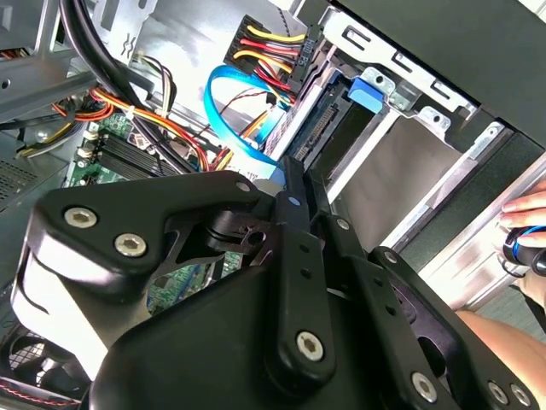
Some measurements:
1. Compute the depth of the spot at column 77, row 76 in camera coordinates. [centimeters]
~25.9 centimeters
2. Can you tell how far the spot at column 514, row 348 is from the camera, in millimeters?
~381 millimeters
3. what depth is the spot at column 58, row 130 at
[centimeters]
~31.8 centimeters
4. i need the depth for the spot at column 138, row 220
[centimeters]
~7.8 centimeters
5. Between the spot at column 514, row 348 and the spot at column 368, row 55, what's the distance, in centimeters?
~40.4 centimeters
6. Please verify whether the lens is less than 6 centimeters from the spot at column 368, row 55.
No
